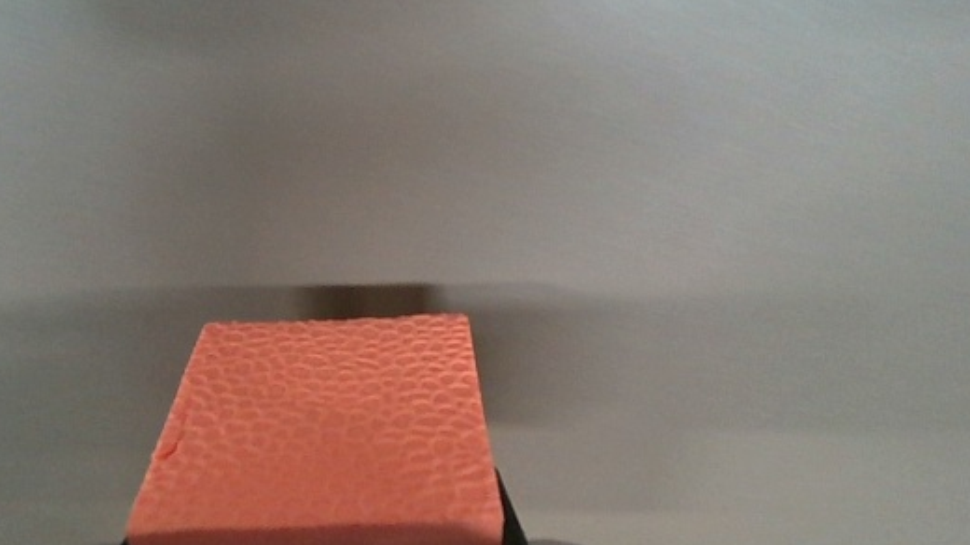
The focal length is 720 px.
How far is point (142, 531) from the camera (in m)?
0.109
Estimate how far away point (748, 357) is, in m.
0.178
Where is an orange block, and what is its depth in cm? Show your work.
Location: (314, 532)
Edge pixels: (137, 499), (498, 499)
Size in pixels = 498 - 137 = 361 px
Real size ≈ 5.8 cm
Depth = focal length × real size / size in pixels = 720 × 5.8 / 361 = 11.6 cm
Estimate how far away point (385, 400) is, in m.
0.135
